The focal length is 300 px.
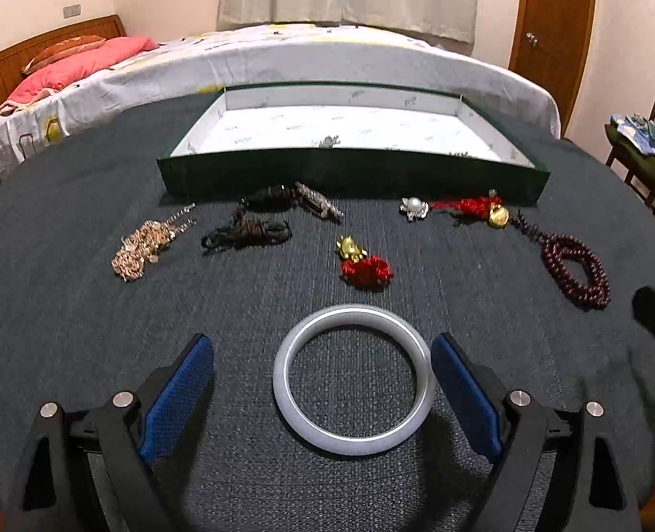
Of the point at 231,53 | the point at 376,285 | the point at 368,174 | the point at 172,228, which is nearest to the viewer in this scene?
the point at 376,285

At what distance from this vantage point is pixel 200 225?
0.186 metres

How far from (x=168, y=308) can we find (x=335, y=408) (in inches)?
3.91

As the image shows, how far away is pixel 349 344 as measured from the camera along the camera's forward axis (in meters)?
0.134

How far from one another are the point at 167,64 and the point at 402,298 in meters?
0.701

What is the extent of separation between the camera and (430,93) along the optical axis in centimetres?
33.7

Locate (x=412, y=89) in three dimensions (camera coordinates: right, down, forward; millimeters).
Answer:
(115, -234, 335)

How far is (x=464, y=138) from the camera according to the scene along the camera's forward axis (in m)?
0.304

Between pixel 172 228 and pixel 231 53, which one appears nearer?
pixel 172 228

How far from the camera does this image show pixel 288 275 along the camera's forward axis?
161mm

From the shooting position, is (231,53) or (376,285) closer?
(376,285)

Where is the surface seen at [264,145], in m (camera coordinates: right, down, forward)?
(-0.060, -0.115, 0.262)

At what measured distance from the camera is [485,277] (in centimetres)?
16.4

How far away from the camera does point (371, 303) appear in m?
0.150

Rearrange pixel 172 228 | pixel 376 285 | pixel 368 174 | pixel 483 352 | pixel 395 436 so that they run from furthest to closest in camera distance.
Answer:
pixel 368 174, pixel 172 228, pixel 376 285, pixel 483 352, pixel 395 436

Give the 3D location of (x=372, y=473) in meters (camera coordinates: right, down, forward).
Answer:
(0.018, 0.081, 0.094)

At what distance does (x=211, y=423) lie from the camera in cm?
10.5

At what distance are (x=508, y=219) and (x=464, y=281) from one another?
3.49 inches

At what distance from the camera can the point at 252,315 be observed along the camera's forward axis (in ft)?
0.468

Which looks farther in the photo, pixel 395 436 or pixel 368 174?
pixel 368 174

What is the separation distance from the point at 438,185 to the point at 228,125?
24.2 centimetres

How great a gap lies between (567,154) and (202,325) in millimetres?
533

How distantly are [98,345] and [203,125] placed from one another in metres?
0.243
